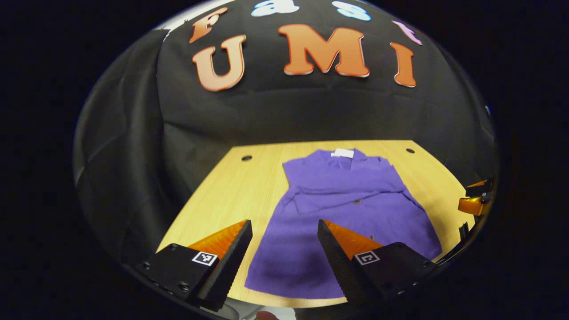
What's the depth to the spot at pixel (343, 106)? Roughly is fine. It's about 24 inches away.
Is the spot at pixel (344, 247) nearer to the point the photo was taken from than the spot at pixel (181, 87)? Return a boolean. True
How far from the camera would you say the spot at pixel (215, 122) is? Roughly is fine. Somewhere near 26 inches.
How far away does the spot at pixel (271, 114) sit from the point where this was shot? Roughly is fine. It's roughly 26 inches from the lens.
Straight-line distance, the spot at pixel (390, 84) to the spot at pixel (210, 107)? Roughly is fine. approx 36 inches
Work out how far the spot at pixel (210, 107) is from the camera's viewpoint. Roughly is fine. Depth: 24 inches.
